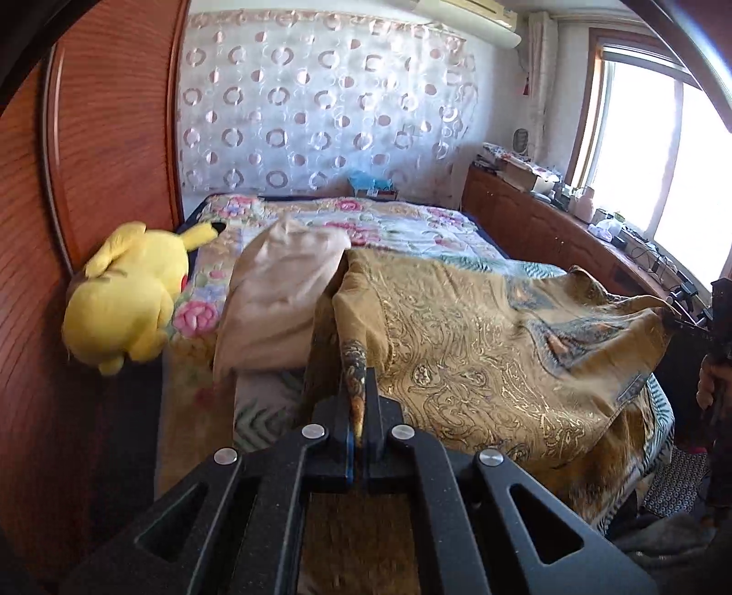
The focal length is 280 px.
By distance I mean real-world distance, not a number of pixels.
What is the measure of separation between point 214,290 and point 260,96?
5.280ft

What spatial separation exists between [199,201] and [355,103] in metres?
1.350

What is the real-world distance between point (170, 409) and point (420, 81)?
7.541 ft

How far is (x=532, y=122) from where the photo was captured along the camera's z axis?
1.590 m

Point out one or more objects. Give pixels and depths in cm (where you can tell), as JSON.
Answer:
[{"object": "yellow plush toy", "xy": [127, 293], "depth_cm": 38.3}, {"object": "gold-brown patterned cloth", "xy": [494, 348]}, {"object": "beige cloth", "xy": [278, 293], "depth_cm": 30.9}, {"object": "wooden cabinet", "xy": [549, 233], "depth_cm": 140.8}]

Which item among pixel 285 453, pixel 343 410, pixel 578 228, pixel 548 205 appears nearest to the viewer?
pixel 285 453

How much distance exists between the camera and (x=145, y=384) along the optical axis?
422mm

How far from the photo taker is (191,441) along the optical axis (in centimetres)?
37.9

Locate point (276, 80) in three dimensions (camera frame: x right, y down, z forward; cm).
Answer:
(-55.1, -152.0, 138.0)

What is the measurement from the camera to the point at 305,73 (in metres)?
1.390

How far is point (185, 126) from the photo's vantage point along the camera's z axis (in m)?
1.397

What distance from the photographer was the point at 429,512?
4.7 centimetres

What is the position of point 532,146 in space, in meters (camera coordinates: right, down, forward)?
(1.397, -1.294, 1.672)

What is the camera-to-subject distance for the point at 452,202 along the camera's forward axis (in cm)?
224.9

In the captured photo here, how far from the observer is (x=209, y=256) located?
0.799 metres

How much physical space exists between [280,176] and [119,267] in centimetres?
166.7

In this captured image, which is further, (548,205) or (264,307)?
(548,205)

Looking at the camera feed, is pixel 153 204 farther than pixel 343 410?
Yes
